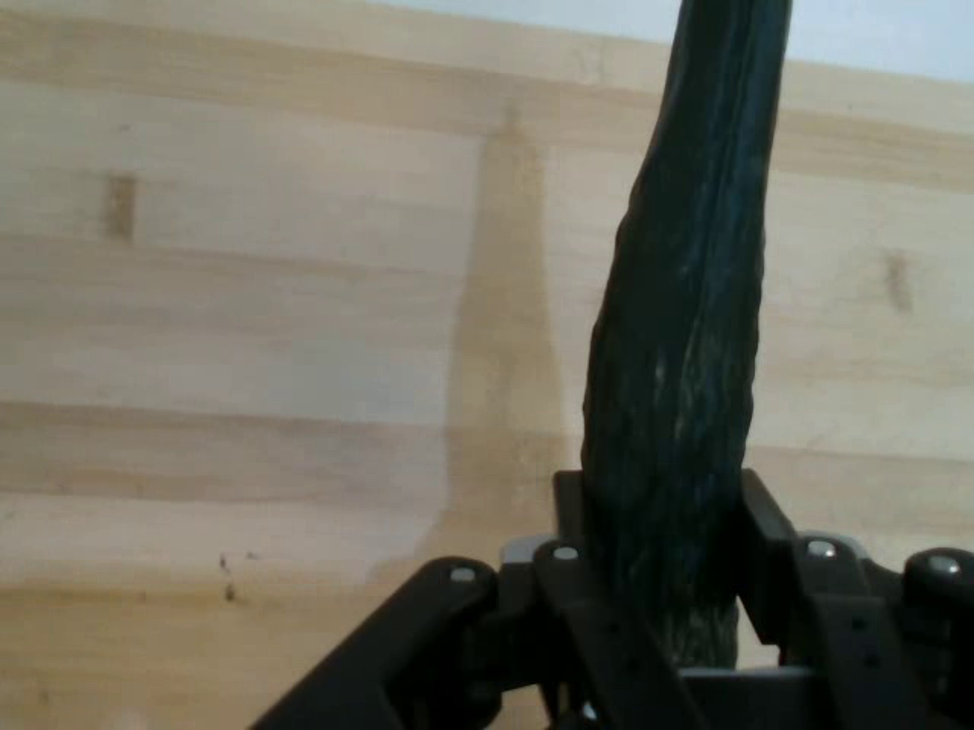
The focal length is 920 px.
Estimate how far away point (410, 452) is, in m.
0.268
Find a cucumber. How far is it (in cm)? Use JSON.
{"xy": [687, 335], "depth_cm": 15.5}
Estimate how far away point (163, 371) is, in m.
0.262
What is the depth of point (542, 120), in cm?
31.4
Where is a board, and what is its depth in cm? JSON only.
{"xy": [229, 352], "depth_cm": 26.8}
